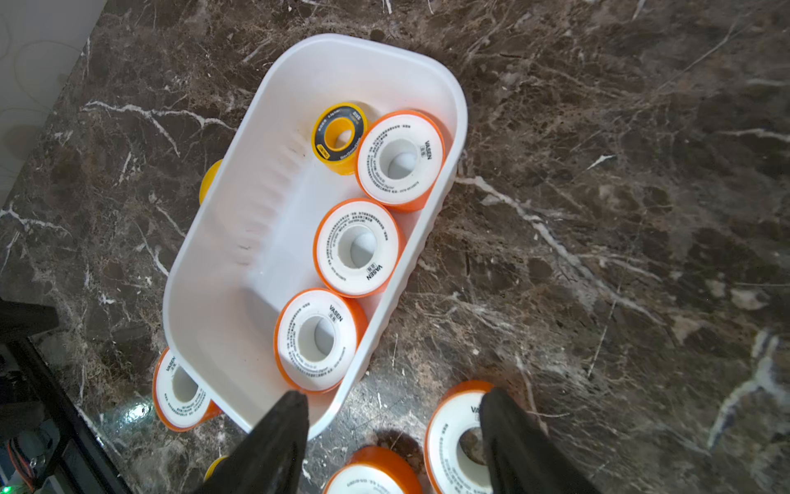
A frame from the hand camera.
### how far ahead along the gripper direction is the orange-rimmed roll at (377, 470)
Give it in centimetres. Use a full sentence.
The forward distance from the fingertips along the gripper's axis to the orange-rimmed roll at (377, 470) is 3.9 centimetres.

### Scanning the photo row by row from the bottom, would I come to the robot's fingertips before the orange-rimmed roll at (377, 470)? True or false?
False.

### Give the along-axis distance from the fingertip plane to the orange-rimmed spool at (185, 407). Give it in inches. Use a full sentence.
Counting only the direction the gripper points, the orange-rimmed spool at (185, 407) is ahead of the jaw tips by 3.6 inches.

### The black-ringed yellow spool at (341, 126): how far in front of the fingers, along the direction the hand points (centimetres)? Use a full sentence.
Along the gripper's pointing direction, the black-ringed yellow spool at (341, 126) lies ahead of the fingertips by 19.3 centimetres.

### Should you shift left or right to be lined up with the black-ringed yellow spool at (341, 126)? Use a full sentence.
To grasp the black-ringed yellow spool at (341, 126), the jaws have to slide left.

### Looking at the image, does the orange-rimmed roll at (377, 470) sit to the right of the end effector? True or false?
false

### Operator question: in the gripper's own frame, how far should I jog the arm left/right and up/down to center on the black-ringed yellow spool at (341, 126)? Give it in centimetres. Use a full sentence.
The alignment correction needed for the black-ringed yellow spool at (341, 126) in the tool frame is 4.7 centimetres to the left and 6.7 centimetres up.

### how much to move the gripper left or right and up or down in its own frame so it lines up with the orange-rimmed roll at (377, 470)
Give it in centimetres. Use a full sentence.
The alignment correction needed for the orange-rimmed roll at (377, 470) in the gripper's own frame is 1.2 centimetres to the left and 11.9 centimetres down.

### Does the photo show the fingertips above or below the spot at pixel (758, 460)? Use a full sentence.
The fingertips appear above the spot at pixel (758, 460) in the photo.

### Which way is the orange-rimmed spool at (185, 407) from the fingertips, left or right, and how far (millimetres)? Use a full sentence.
In the left-right direction, the orange-rimmed spool at (185, 407) is displaced from the claw by 182 millimetres to the left.

